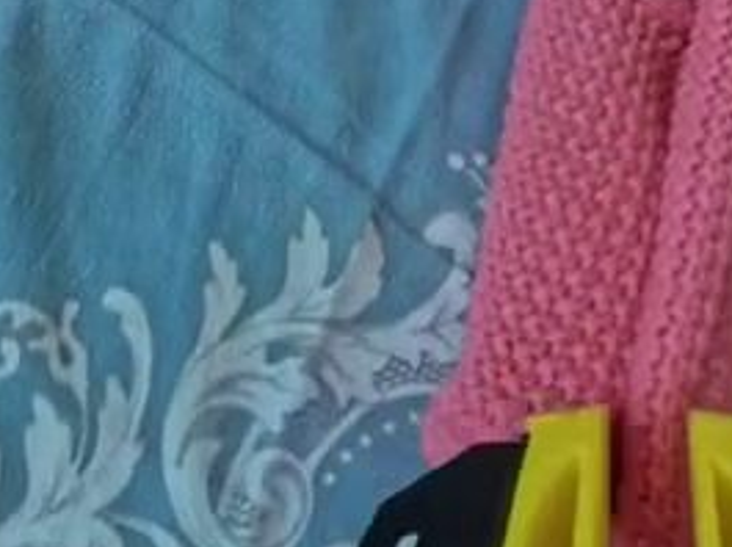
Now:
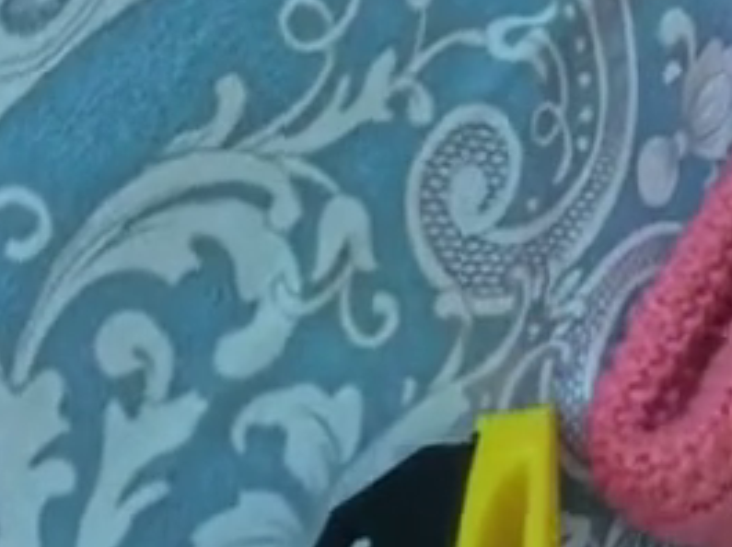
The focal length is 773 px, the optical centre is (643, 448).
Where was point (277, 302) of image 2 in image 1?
out of view
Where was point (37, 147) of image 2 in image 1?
out of view
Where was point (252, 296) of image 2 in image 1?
out of view
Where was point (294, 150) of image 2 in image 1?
out of view
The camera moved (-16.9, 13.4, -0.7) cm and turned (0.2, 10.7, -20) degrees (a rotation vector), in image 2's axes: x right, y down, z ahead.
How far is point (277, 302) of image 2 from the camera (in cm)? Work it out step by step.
In image 1: out of view, so can't triangulate
Depth by eye: about 16.2 cm
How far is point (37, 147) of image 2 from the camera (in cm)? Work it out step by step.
In image 1: out of view, so can't triangulate
Depth by eye: about 11.1 cm
